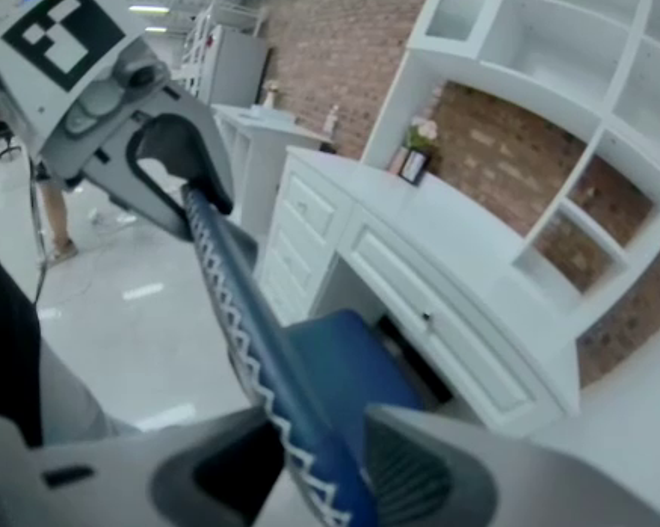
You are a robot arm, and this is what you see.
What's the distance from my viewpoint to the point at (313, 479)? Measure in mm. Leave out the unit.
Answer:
63
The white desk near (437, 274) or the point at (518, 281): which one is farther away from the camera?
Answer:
point at (518, 281)
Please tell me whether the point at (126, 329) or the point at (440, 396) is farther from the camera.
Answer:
point at (440, 396)
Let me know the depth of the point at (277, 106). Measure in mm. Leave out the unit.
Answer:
2022
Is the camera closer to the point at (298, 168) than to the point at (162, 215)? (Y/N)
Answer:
N.
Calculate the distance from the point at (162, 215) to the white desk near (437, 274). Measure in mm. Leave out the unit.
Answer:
424
